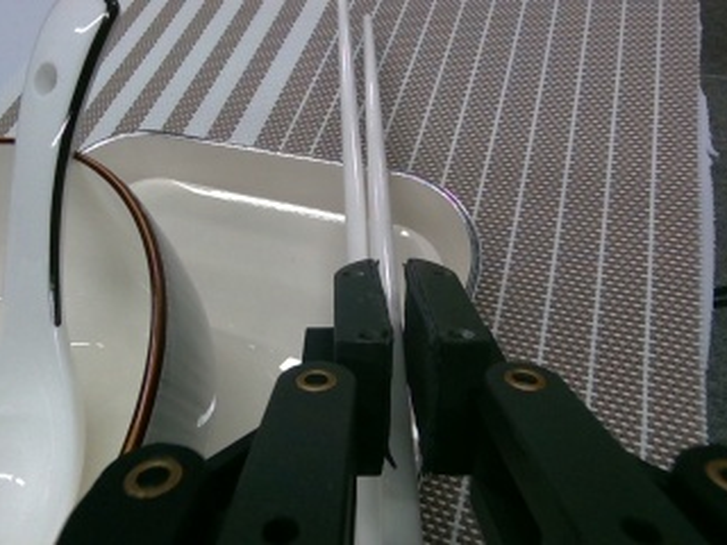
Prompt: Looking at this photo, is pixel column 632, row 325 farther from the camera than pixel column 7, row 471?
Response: Yes

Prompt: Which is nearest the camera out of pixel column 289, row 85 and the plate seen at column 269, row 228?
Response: plate seen at column 269, row 228

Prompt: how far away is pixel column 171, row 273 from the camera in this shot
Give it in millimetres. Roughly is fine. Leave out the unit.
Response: 86

